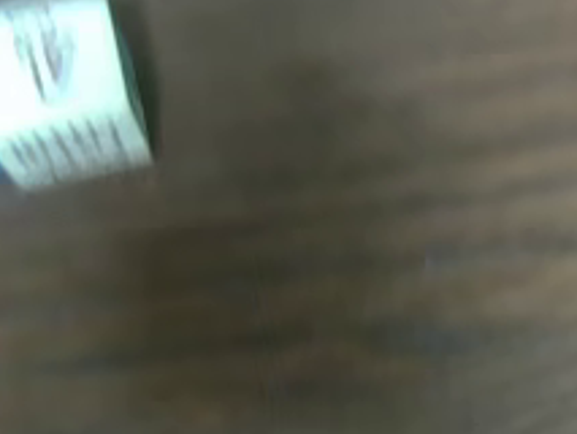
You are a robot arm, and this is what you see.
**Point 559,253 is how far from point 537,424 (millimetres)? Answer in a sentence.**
The Euclidean distance from point 537,424 to point 559,253 measures 41 mm.

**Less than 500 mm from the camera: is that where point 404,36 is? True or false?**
true

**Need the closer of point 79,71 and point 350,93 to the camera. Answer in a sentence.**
When point 79,71 and point 350,93 are compared by distance to the camera, the closer is point 79,71.

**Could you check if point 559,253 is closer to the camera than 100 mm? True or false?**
false

